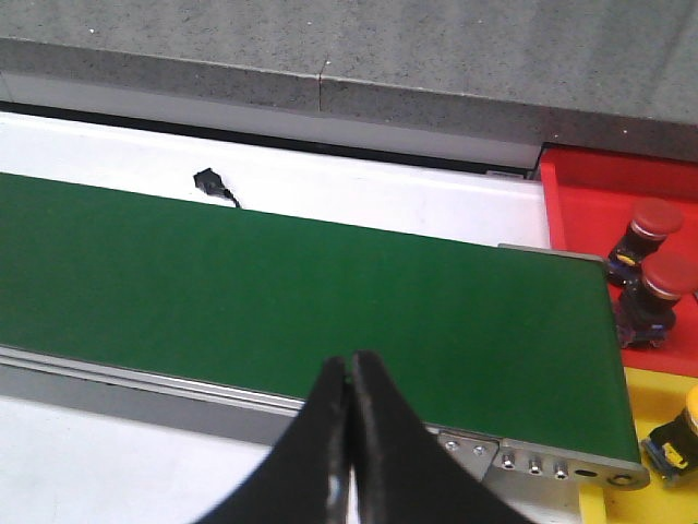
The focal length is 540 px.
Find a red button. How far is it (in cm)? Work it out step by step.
Location: (656, 215)
Endpoints: (633, 216), (682, 216)
Span in pixels = 682 - 633 = 49 px
Actual span: about 3.6 cm
Distance = focal length * actual span / span in pixels = 540 * 3.6 / 49 = 39.7 cm
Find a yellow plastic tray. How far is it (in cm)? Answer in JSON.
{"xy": [658, 393], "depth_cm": 36.7}
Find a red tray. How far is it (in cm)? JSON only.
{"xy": [592, 186], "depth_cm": 54.5}
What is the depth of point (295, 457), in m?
0.075
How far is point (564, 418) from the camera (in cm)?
30.6
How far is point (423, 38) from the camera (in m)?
0.564
